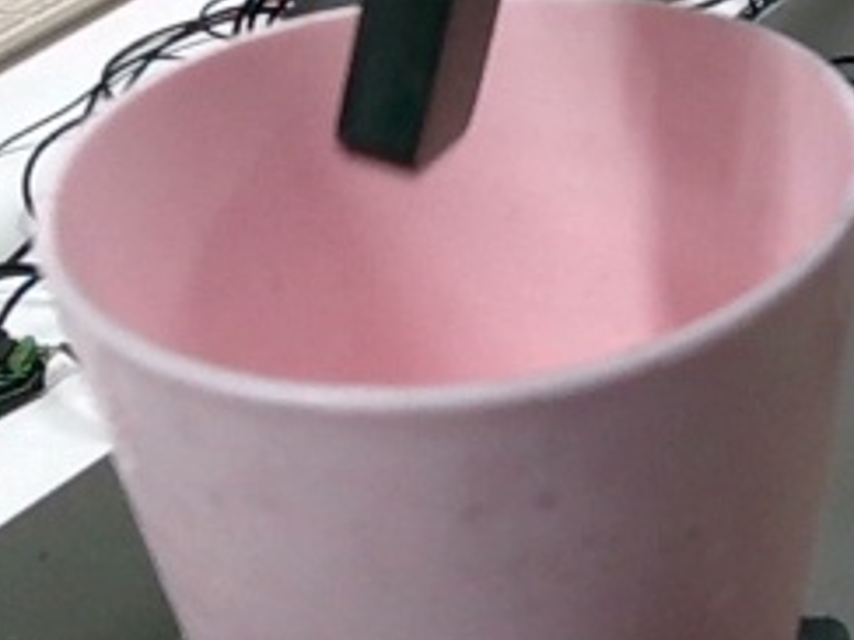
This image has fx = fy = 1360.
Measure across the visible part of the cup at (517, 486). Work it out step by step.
Real size ≈ 5.8 cm
Opposite edges: (105, 421), (814, 533)
Size in pixels = √((814 - 105)² + (533 - 421)²) = 718 px
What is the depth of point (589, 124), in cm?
14.7
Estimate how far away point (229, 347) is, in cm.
13.7
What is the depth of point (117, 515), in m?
0.689
